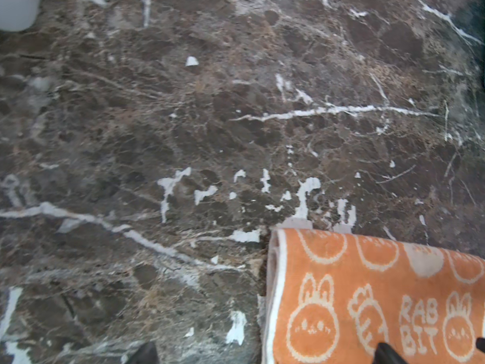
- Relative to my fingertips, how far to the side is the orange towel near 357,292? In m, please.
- 0.088 m right
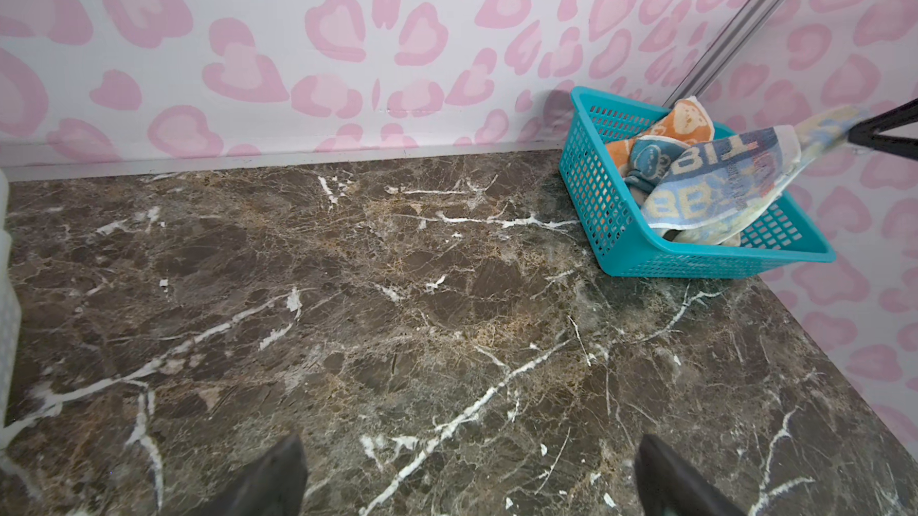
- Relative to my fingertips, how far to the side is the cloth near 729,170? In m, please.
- 0.291 m right
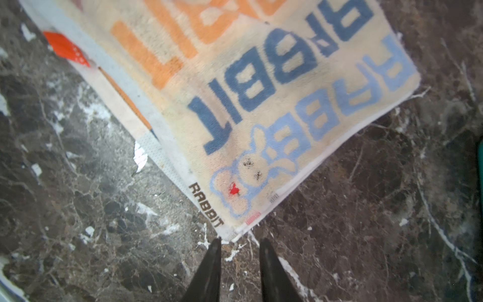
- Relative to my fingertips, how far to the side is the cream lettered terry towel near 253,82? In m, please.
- 0.014 m right
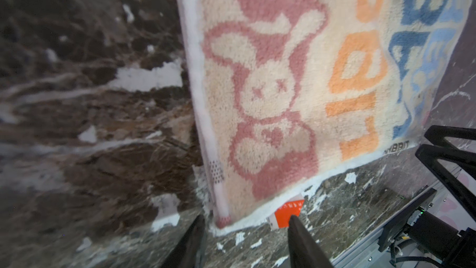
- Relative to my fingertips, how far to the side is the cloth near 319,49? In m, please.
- 0.041 m right
